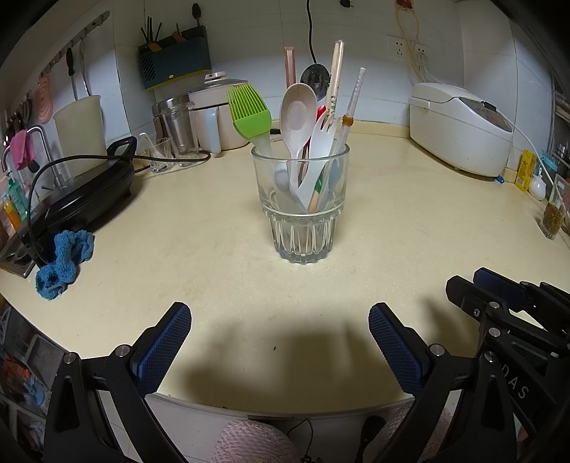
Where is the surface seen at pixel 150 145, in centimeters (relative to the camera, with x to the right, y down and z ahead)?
(-30.8, -23.0, 42.2)

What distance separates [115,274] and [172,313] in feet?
0.677

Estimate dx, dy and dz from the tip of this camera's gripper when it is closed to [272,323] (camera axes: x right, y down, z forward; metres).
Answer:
(-0.005, 0.031, 0.036)

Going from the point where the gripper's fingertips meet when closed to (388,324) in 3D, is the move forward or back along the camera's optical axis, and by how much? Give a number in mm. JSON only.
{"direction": "back", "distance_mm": 46}

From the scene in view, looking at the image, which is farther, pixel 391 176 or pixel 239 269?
pixel 391 176

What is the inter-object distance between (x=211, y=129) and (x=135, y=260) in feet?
1.177

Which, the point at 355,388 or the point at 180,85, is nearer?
the point at 355,388

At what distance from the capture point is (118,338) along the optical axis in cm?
15.3

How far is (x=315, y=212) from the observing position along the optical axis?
0.177 meters

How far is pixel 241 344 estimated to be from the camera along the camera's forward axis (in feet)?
0.505

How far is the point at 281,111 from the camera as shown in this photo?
0.166 m

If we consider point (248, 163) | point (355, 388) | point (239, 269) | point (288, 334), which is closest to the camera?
point (355, 388)

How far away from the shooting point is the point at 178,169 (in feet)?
1.554

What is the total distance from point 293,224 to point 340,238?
0.082m

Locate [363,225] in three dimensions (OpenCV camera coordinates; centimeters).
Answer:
(10.3, -1.9, 25.6)

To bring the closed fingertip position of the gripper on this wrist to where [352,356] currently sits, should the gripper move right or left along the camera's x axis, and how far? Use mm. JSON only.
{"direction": "right", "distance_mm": 54}

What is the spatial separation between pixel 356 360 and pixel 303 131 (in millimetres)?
194

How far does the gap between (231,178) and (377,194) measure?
26.1cm

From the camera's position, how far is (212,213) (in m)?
0.304

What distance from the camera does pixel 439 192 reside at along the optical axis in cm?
31.4

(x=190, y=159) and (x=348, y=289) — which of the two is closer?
(x=348, y=289)

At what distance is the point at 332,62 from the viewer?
0.157 metres

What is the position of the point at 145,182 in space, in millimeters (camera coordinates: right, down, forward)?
(-322, -140, 444)

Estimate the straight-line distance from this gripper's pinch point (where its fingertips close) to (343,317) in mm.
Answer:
69

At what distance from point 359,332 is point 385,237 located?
12.9cm

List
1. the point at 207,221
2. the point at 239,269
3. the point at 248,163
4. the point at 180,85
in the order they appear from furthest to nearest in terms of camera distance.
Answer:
the point at 180,85 > the point at 248,163 > the point at 207,221 > the point at 239,269

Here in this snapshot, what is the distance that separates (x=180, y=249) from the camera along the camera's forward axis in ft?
0.815
